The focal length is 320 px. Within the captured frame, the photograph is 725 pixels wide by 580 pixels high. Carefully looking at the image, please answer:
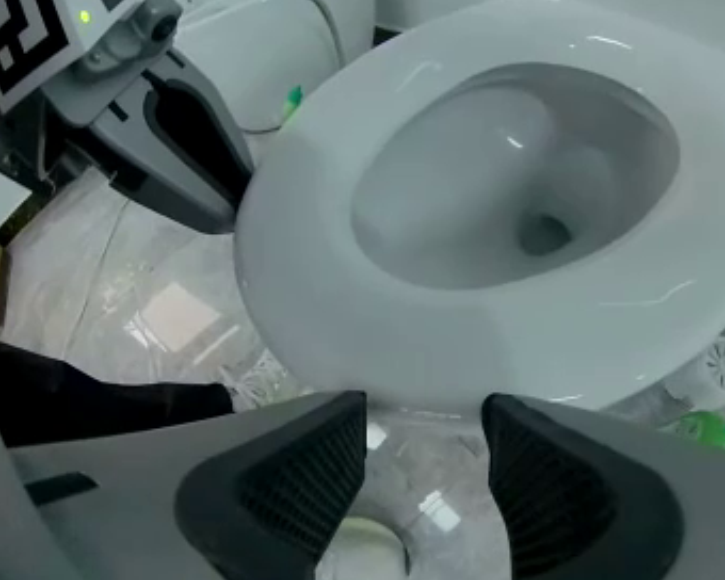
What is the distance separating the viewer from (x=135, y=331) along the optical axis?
2.421 ft

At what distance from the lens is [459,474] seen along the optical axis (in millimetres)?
447

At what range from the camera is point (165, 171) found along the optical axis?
0.15 meters

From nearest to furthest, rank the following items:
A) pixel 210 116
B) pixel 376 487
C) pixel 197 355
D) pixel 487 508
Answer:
pixel 210 116 < pixel 487 508 < pixel 376 487 < pixel 197 355

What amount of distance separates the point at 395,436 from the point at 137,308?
2.277 feet

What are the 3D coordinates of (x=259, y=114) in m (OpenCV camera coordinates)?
(-0.342, -0.536, 0.921)

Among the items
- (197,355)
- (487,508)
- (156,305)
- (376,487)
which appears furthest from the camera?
(156,305)

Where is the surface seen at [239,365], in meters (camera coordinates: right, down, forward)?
(-0.236, 0.146, 0.622)

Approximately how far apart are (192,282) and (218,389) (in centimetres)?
40.4

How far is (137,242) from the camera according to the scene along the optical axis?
88.9cm

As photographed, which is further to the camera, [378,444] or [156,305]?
[156,305]

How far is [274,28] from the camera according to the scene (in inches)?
26.59

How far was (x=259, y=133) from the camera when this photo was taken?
1.01 metres

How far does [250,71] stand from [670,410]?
1191 millimetres

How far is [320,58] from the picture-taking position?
2.599 ft

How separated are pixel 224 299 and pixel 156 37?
61.4cm

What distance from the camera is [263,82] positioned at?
2.658 ft

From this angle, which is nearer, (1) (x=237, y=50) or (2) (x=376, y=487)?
(2) (x=376, y=487)

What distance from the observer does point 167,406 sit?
37.1 centimetres

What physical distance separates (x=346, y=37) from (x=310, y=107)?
87.2 centimetres

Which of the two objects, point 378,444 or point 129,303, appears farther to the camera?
point 129,303

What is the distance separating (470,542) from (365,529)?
159 millimetres

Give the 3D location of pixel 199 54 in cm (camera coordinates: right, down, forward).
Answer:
(-45.9, -59.3, 69.6)
